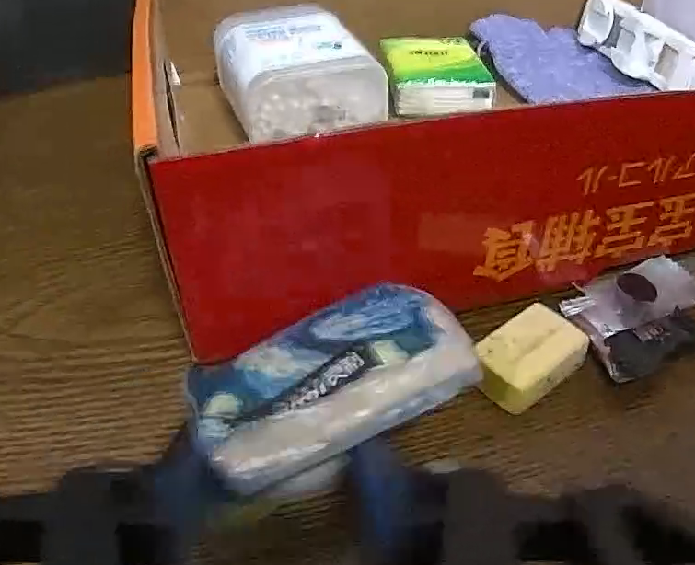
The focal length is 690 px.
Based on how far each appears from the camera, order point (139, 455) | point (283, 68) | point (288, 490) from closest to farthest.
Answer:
point (288, 490)
point (139, 455)
point (283, 68)

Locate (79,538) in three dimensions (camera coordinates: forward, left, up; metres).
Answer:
(0.078, 0.033, -0.033)

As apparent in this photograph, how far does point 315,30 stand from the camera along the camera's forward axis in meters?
0.304

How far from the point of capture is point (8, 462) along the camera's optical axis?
172mm

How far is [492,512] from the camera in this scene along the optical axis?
91mm

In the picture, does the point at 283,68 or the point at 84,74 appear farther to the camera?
the point at 84,74

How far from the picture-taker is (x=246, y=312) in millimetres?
189

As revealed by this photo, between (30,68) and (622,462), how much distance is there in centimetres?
39.4

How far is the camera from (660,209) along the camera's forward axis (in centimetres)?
20.7

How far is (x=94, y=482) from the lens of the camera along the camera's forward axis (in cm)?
9.4

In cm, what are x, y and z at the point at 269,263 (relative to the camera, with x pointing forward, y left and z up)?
(18.0, 2.0, 0.5)

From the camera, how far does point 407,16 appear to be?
0.373 m

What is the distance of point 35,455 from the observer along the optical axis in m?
0.174

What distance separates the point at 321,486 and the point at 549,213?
0.332 feet

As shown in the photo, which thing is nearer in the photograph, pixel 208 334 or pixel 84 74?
pixel 208 334

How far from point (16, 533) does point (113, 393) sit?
4.34 inches

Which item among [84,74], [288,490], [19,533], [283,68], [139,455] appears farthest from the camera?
[84,74]

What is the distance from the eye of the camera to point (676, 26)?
382 mm

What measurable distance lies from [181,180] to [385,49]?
22.1cm

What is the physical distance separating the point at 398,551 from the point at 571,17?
1.280 feet

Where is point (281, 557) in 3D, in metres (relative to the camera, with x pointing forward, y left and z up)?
(0.152, 0.015, -0.064)

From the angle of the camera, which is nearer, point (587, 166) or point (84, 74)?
point (587, 166)

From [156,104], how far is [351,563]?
0.440 feet
